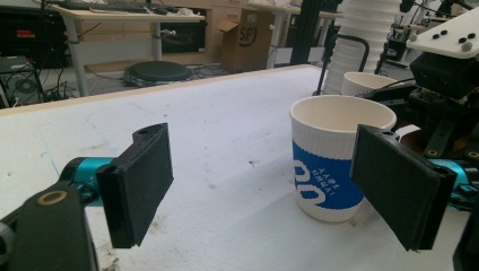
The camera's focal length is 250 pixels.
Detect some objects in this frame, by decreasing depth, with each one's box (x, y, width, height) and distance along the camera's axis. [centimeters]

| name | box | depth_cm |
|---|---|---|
| brown cardboard box | [217, 9, 58, 64] | 269.2 |
| white desk | [247, 3, 96, 66] | 242.2 |
| white desk | [51, 5, 153, 91] | 161.5 |
| black round stool | [124, 61, 68, 26] | 121.6 |
| stack of white cups | [322, 0, 79, 95] | 37.7 |
| white desk | [0, 65, 468, 206] | 22.5 |
| blue white paper cup | [290, 95, 107, 127] | 22.1 |

